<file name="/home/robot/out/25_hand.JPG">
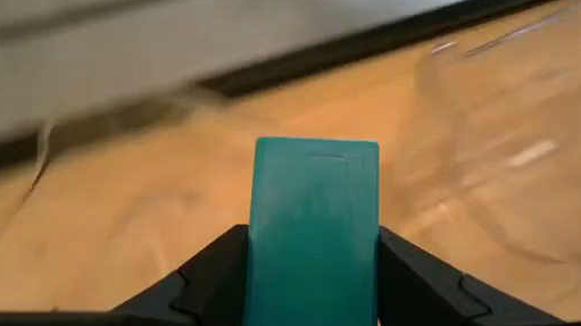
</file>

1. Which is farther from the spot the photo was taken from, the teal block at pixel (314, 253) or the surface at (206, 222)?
The surface at (206, 222).
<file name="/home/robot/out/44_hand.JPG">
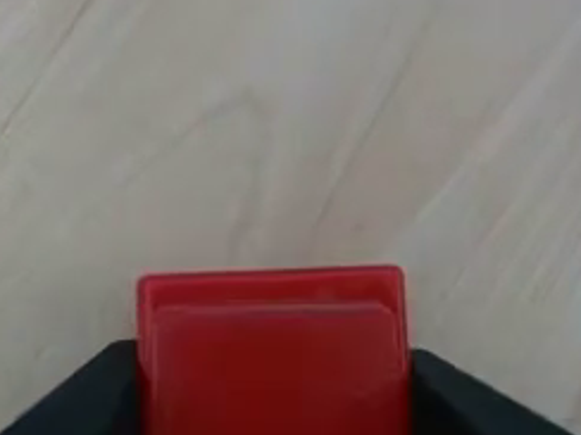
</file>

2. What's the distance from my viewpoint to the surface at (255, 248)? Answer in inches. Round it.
5 inches.
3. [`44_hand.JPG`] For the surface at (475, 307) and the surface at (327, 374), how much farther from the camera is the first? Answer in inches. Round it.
1 inch.
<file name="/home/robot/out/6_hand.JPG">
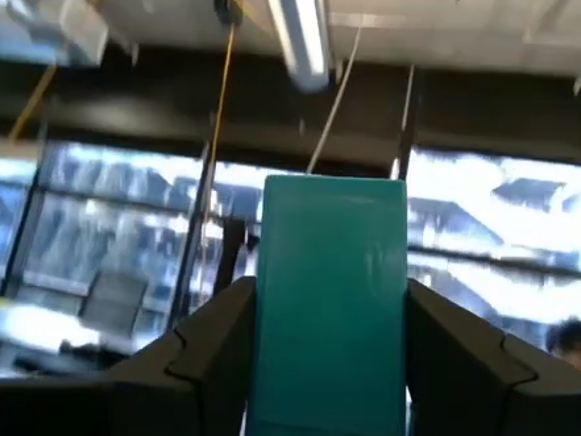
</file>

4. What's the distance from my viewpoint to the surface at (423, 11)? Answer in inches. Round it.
109 inches.
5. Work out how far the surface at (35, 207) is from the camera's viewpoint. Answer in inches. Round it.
144 inches.
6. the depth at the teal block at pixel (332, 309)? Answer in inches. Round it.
4 inches.
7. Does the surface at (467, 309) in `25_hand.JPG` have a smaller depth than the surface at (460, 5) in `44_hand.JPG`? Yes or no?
Yes.
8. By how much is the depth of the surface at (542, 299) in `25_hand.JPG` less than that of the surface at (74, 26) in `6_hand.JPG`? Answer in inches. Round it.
110 inches.
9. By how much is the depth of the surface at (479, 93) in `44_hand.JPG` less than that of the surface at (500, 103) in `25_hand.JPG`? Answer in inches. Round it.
8 inches.
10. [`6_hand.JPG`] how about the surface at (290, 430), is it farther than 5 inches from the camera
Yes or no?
No.
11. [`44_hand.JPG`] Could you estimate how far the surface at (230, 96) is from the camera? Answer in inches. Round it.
5 inches.
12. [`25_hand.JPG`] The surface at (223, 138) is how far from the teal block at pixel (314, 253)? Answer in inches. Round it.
8 inches.
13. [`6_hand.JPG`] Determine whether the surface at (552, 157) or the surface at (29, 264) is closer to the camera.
The surface at (552, 157).
